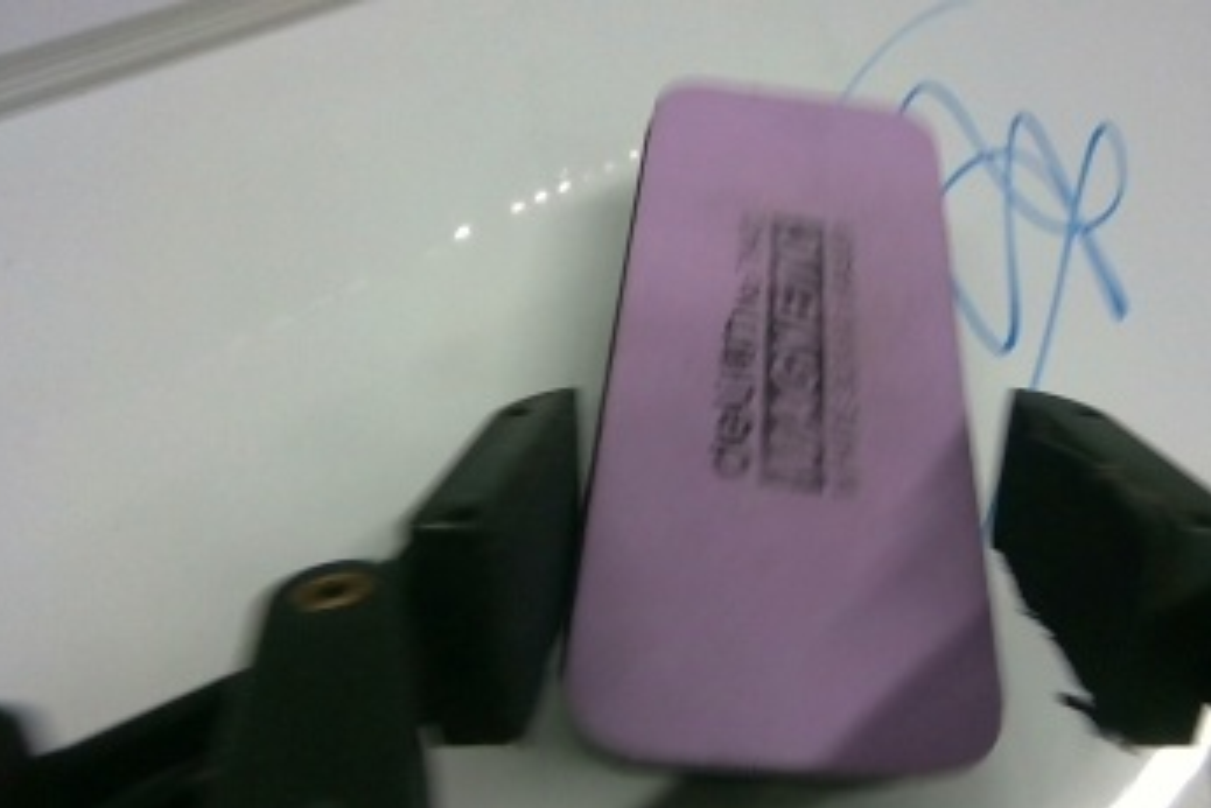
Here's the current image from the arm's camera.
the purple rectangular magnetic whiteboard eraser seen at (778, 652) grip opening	4.4 centimeters.
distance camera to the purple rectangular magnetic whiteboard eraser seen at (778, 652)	8.0 centimeters.
